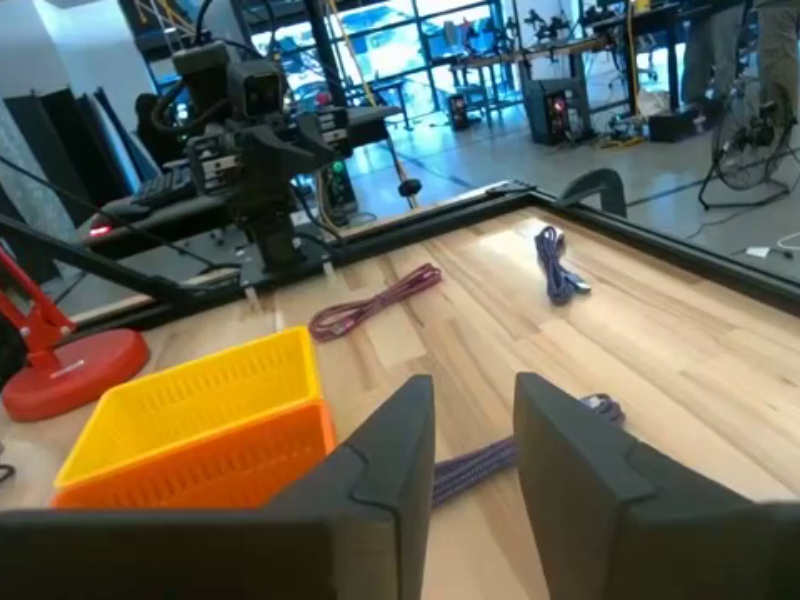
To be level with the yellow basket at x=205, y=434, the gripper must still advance 16 centimetres.
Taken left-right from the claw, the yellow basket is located 14 centimetres left.
